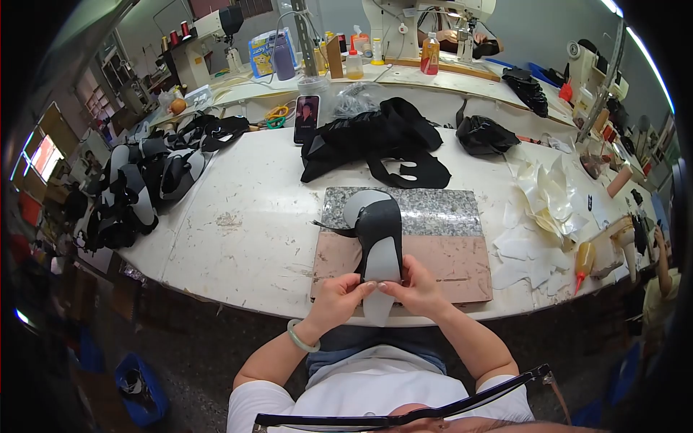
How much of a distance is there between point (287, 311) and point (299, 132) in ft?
1.71

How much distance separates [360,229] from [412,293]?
12.4 centimetres

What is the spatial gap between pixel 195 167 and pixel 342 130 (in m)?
0.54

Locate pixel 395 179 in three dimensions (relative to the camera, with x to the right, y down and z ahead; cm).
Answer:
(12.4, -9.3, 55.8)

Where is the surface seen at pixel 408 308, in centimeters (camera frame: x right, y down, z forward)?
(9.1, 13.9, 30.5)

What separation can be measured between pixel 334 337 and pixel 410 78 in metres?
0.86

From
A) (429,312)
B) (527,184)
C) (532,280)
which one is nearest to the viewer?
(429,312)

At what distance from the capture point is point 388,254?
0.34 meters

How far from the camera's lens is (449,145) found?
626 millimetres

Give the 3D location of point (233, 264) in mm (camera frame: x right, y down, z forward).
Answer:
(-280, 120, 492)

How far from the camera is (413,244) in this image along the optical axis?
0.45 metres

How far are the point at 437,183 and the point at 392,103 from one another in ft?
0.93

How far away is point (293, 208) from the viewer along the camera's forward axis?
0.56 metres

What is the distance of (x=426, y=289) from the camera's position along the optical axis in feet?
1.00

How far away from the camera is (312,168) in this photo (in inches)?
22.28

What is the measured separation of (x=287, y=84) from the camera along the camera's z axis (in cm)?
77.9

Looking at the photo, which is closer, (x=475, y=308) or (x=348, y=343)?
(x=475, y=308)

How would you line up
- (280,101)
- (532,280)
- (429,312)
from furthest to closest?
(280,101)
(532,280)
(429,312)

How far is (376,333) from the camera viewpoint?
467mm

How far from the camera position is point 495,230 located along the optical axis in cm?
47.3

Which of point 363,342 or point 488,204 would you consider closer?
point 363,342

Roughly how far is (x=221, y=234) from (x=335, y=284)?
39.5 cm

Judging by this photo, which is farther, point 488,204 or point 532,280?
point 488,204
